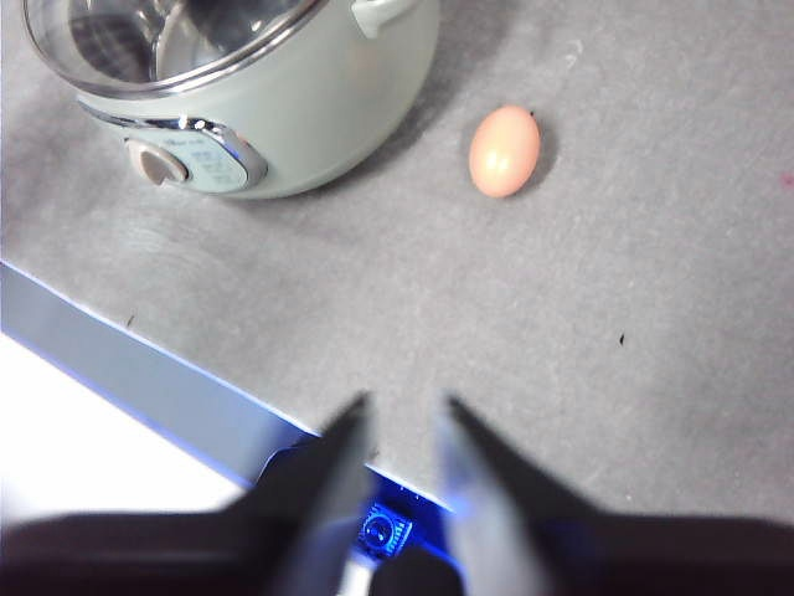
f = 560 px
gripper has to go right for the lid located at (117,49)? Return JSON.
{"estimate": false}
